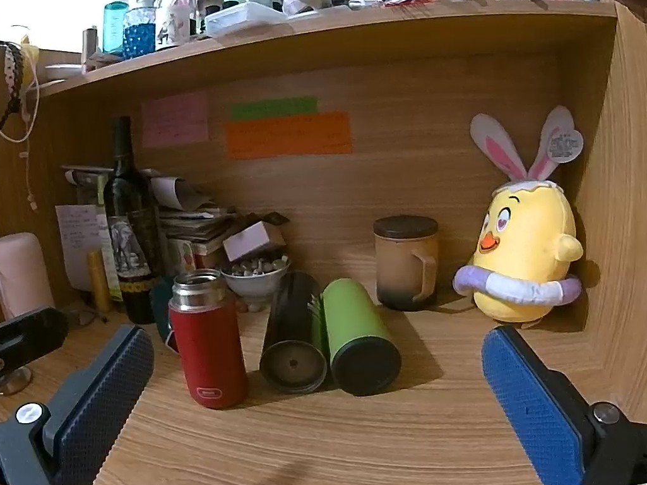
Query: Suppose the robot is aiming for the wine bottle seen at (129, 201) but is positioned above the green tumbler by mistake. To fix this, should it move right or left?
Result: left
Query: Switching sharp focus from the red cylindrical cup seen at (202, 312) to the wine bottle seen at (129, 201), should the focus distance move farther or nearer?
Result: farther
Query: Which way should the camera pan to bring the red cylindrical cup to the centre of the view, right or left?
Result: left
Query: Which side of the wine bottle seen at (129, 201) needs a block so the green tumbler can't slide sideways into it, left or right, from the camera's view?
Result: right
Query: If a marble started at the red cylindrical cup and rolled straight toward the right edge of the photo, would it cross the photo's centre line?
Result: yes
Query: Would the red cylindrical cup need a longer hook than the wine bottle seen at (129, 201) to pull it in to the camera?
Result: no
